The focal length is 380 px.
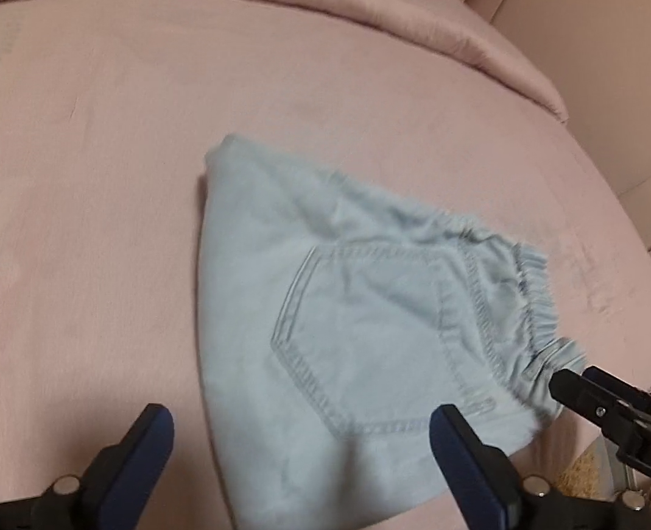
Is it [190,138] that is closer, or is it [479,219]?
[190,138]

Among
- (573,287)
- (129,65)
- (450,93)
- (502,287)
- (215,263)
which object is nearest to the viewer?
(215,263)

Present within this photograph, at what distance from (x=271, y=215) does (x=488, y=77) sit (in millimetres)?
757

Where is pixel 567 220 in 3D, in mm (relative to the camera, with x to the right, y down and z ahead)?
(337, -72, 440)

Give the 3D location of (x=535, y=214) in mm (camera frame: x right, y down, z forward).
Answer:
(254, -68, 400)

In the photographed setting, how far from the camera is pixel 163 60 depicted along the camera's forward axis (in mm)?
310

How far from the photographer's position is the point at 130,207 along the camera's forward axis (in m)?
0.203

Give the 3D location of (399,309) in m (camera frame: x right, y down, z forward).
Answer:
(0.043, 0.025, 0.212)

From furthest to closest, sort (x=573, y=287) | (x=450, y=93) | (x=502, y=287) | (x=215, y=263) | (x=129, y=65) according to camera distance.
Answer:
(x=450, y=93) → (x=573, y=287) → (x=129, y=65) → (x=502, y=287) → (x=215, y=263)

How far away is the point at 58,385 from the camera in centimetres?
13.4

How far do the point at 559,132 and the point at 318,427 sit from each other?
0.874 metres

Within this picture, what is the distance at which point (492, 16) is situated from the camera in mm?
1287

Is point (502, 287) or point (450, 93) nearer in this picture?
point (502, 287)

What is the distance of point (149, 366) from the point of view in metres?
0.157

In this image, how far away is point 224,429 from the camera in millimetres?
148

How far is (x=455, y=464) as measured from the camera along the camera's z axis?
3.42 inches

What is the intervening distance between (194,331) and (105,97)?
0.740 ft

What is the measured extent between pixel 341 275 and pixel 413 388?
72mm

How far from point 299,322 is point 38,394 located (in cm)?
13.3

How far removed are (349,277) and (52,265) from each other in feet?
0.540

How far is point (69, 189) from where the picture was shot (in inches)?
7.63

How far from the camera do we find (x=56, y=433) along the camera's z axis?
0.398 feet
